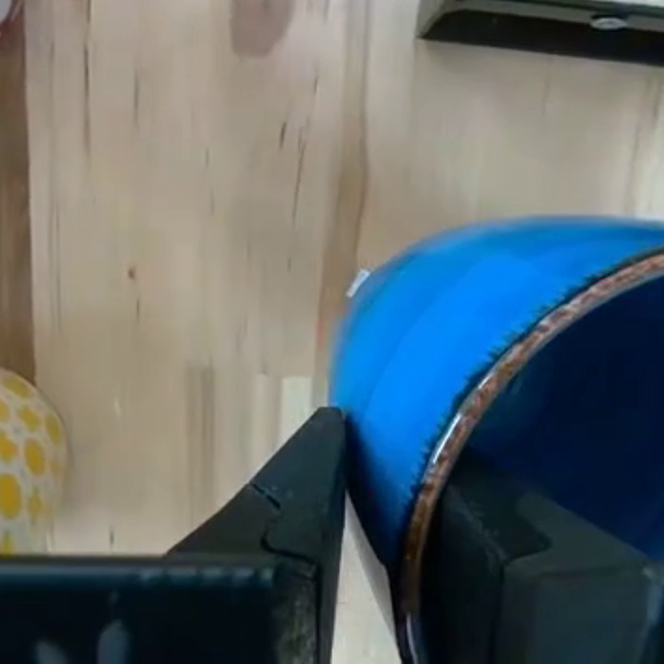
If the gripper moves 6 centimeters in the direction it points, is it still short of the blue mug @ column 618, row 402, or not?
No.
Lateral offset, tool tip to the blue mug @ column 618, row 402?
Right 5.7 centimeters.
